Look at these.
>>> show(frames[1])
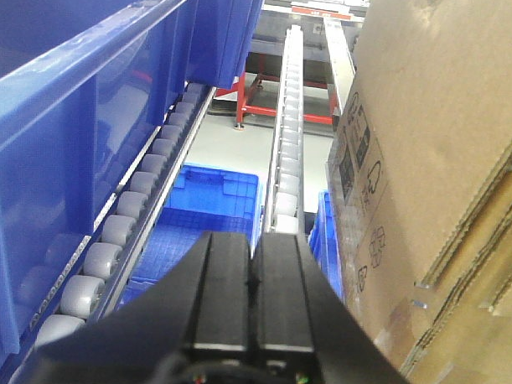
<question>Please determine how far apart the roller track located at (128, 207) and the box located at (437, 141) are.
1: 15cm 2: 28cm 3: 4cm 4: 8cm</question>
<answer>2</answer>
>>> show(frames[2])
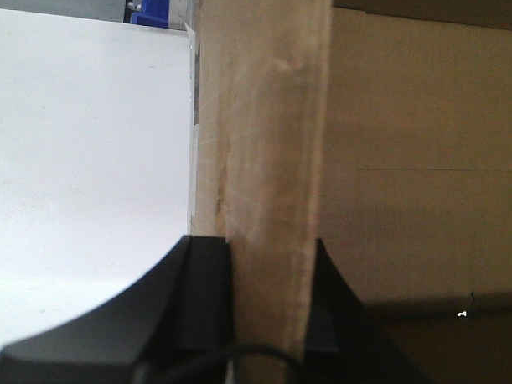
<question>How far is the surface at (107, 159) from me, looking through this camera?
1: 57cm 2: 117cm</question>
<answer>1</answer>
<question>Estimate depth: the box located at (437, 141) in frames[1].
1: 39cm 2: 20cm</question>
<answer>2</answer>
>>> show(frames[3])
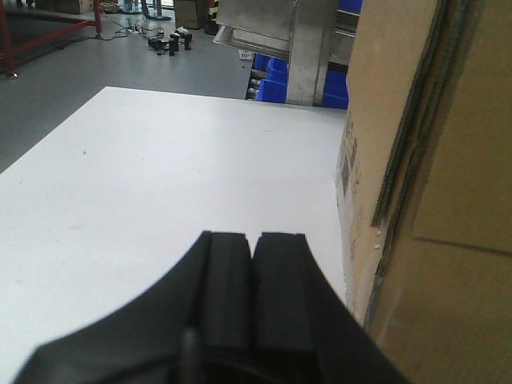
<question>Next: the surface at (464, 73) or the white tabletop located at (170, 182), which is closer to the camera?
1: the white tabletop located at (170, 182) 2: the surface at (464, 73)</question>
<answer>2</answer>
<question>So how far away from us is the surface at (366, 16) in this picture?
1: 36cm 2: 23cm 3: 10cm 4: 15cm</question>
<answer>1</answer>
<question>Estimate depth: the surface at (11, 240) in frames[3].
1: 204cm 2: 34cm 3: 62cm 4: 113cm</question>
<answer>2</answer>
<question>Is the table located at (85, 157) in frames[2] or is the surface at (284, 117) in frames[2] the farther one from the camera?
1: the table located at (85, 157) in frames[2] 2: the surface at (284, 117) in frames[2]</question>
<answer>1</answer>
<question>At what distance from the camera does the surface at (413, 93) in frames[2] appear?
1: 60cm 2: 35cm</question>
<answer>2</answer>
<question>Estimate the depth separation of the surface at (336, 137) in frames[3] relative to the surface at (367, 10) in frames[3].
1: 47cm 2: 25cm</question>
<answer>2</answer>
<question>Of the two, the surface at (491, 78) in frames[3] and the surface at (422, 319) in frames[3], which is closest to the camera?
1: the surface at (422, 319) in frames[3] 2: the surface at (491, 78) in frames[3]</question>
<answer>2</answer>
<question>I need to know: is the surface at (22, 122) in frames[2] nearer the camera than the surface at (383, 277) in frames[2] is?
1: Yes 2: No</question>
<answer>2</answer>
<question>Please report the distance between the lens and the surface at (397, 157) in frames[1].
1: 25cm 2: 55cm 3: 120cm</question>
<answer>1</answer>
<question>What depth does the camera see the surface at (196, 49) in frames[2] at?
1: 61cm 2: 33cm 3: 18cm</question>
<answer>2</answer>
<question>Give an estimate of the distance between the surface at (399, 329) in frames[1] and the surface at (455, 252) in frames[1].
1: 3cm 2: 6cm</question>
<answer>2</answer>
